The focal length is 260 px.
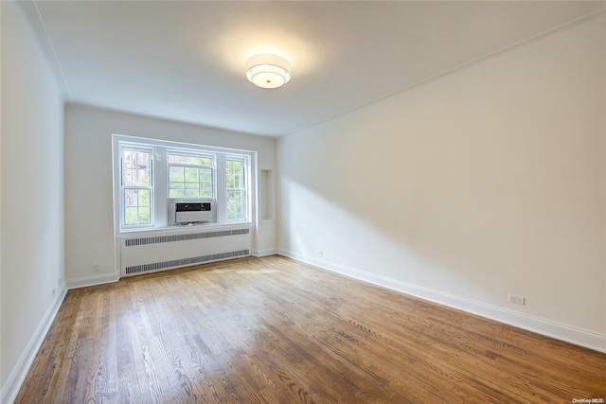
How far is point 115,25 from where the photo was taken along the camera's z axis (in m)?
2.15

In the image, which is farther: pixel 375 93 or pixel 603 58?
pixel 375 93

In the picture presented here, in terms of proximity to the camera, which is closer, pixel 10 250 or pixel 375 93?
pixel 10 250

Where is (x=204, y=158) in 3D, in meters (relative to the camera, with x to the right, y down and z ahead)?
(-2.08, -0.92, 5.47)

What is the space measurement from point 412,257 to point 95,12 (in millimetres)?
4038

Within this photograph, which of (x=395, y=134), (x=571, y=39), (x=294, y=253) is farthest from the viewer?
(x=294, y=253)

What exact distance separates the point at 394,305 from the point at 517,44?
3006mm

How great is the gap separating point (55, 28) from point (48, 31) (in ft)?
0.29

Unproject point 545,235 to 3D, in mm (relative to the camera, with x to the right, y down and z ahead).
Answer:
(2254, 308, 2395)

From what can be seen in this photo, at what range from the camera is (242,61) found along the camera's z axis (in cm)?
271

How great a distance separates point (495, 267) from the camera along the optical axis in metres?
2.69

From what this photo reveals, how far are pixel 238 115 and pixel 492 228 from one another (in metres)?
3.95

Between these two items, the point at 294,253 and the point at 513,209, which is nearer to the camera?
the point at 513,209

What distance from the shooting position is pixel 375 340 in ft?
7.80

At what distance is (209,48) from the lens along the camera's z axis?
2471mm

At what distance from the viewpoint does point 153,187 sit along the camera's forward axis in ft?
15.8

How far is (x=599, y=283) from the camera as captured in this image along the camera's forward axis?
2.13 meters

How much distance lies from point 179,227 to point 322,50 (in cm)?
403

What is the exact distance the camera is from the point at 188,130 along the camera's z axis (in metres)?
4.91

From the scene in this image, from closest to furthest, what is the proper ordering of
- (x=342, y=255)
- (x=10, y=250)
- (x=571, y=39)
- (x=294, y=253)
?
(x=10, y=250) < (x=571, y=39) < (x=342, y=255) < (x=294, y=253)

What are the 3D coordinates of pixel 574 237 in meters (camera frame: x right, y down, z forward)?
(2.37, 0.31, 2.25)

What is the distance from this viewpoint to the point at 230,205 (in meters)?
5.83

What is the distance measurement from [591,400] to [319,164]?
4.08 metres
